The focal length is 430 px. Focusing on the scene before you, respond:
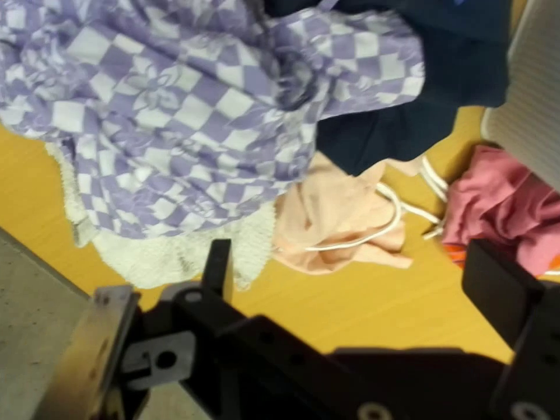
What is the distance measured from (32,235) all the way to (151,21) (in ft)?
0.98

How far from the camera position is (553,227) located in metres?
0.40

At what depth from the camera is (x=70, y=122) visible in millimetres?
246

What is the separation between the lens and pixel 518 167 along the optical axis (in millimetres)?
393

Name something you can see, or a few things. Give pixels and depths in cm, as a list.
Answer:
- pink garment [508, 199]: 41.0 cm
- cream fleecy cloth [152, 259]: 36.2 cm
- peach garment [338, 215]: 39.3 cm
- navy garment [396, 128]: 32.9 cm
- purple-and-white checkered garment [182, 115]: 23.6 cm

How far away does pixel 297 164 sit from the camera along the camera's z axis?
284 mm

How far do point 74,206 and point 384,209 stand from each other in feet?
0.94

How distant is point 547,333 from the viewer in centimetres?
9.0

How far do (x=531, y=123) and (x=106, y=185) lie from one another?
12.67 inches

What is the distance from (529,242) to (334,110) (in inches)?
9.73

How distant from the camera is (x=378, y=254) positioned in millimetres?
463

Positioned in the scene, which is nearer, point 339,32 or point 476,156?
point 339,32

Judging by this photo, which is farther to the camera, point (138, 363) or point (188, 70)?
point (188, 70)

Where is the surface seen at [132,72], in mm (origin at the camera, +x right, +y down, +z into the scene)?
(-80, -74, 230)

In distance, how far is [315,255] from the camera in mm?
445

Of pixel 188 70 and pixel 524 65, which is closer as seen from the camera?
pixel 188 70

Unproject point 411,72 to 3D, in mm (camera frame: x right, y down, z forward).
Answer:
(81, -86, 267)

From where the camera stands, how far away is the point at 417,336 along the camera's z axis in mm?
573
